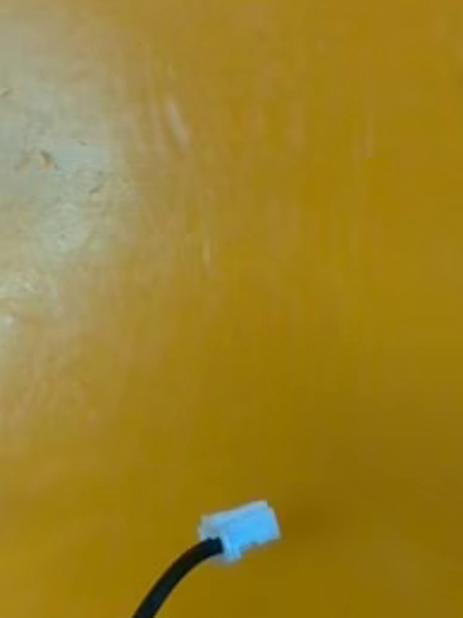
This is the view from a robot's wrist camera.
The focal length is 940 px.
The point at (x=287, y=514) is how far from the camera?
13.7 cm
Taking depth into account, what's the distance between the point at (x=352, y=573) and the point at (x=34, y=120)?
8.0 cm
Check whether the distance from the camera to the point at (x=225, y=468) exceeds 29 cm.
no
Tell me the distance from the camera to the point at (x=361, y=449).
13.8 cm
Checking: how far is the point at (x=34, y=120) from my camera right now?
13.4 cm
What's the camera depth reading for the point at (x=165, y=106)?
13.7 cm
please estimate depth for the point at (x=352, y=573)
13.7 cm
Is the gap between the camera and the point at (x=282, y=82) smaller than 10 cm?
no
